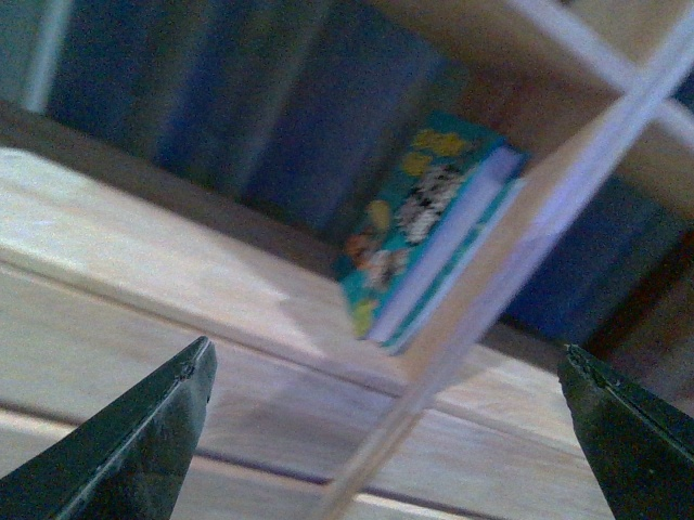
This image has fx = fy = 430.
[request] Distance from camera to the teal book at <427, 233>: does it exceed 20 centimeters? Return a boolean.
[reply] true
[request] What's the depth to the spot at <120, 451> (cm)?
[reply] 6.6
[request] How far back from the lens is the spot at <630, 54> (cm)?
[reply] 34.1
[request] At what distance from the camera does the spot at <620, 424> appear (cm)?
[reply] 8.1
